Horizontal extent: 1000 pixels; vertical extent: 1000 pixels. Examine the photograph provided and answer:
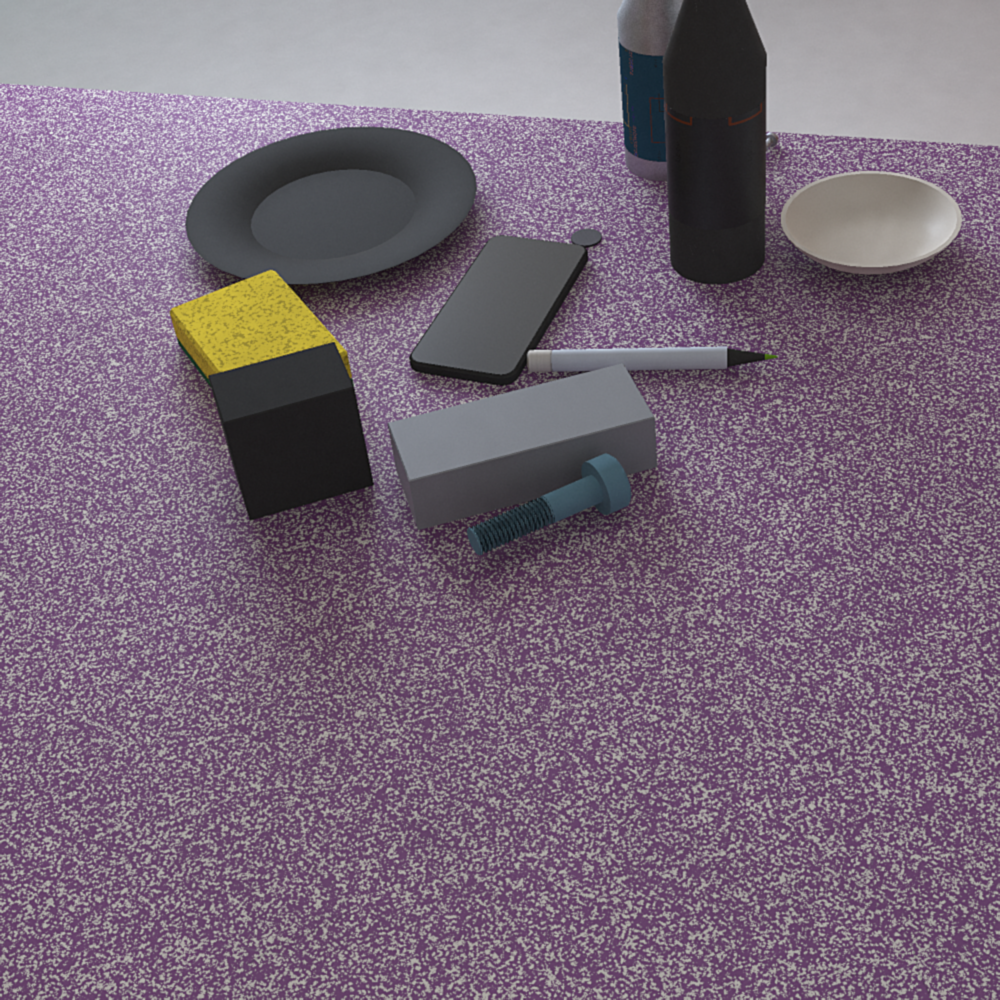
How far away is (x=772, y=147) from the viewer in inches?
44.59

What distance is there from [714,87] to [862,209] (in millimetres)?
174

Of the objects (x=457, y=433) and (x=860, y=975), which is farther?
(x=457, y=433)

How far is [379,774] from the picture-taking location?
753 mm

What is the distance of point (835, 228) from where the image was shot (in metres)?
1.043

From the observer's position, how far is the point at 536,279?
1.026 m

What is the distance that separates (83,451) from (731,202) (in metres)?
0.411

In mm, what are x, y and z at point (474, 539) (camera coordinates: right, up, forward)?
(-13, -20, 838)

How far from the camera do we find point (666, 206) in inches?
42.91

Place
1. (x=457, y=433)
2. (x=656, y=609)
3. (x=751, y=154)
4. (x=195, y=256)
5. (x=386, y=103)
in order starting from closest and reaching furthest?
(x=656, y=609) < (x=457, y=433) < (x=751, y=154) < (x=195, y=256) < (x=386, y=103)

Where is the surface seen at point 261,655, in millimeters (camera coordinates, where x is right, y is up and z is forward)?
(-119, -78, 817)

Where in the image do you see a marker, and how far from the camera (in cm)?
(641, 358), 95.1 cm

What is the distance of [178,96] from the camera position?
4.202 ft

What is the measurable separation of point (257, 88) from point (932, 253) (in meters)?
2.504

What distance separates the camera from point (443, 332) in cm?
99.4

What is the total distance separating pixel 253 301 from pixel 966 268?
0.439 metres

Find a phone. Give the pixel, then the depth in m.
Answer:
(499, 310), 1.005 m

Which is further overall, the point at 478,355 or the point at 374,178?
the point at 374,178

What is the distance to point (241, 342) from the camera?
0.974m
